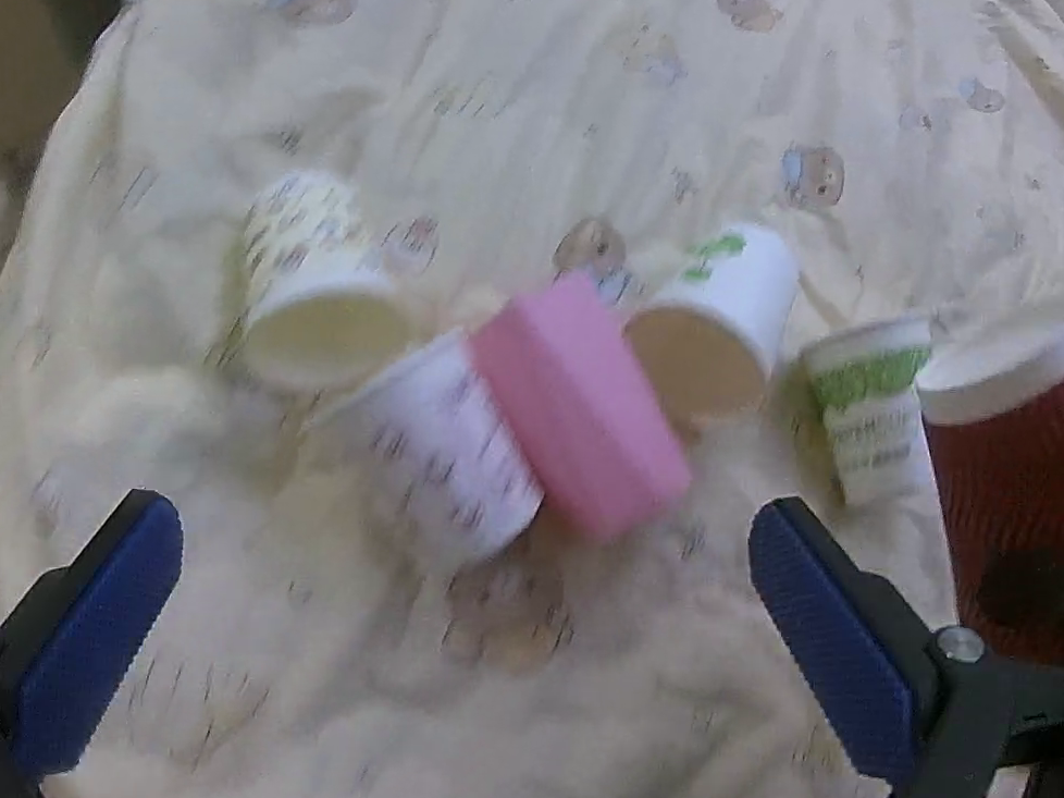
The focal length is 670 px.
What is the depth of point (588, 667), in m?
0.239
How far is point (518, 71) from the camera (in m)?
0.391
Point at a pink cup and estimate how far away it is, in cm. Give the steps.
Pixel: (570, 388)
Edges: (521, 297), (643, 522)
Size in pixels = √((643 − 521)² + (522 − 297)²) = 256 px
True size ≈ 9.7 cm
Depth = focal length × true size ÷ size in pixels = 670 × 9.7 ÷ 256 = 25.4 cm
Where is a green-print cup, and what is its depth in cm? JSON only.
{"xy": [861, 372], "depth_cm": 26.7}
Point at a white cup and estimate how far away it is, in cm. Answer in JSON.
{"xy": [704, 339], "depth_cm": 26.1}
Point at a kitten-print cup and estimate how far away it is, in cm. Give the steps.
Pixel: (323, 323)
Edges: (245, 310), (378, 255)
Size in pixels = √((378 − 245)² + (310 − 255)²) = 144 px
True size ≈ 5.6 cm
Depth = focal length × true size ÷ size in pixels = 670 × 5.6 ÷ 144 = 26.1 cm
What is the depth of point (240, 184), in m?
0.296
